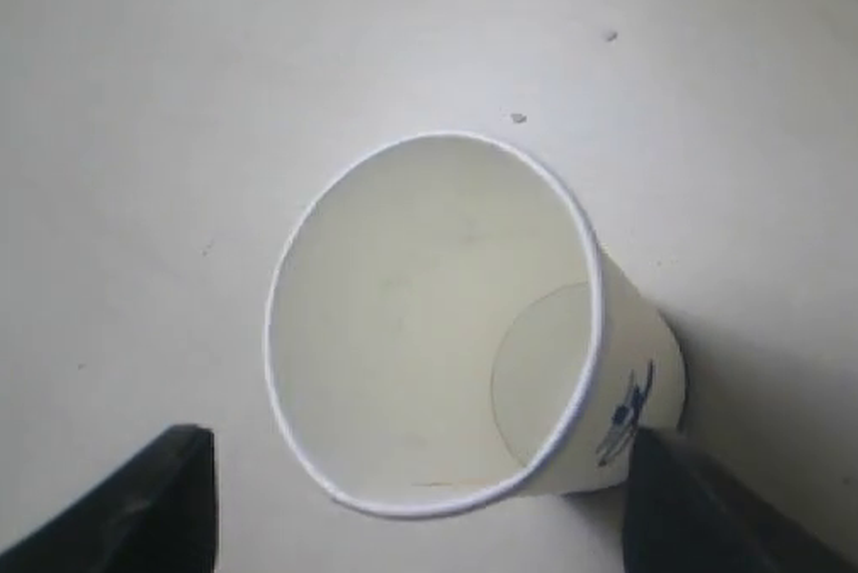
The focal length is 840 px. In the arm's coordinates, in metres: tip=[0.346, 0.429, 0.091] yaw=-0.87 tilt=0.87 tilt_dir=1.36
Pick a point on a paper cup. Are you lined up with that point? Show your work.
Paper cup: pixel (462, 356)
Where the gripper would land if it went straight down: (496, 489)
Offset right in the picture ≈ -0.052 m
Offset up in the picture ≈ 0.037 m
Picture right, in the arm's axes = (cos(yaw), sin(yaw)) = (cos(-0.87), sin(-0.87)) = (0.645, -0.764)
Picture up, in the arm's axes = (-sin(yaw), cos(yaw)) = (0.764, 0.645)
Move = offset right × picture right + offset up × picture up = -0.052 × (0.645, -0.764) + 0.037 × (0.764, 0.645) = (-0.005, 0.064) m
New position = tip + move = (0.346, 0.429) + (-0.005, 0.064) = (0.341, 0.493) m
Length of the move = √((-0.005)² + 0.064²) = 0.064 m
Lined up (within 0.02 m)? 0.064 ≥ 0.02, so no
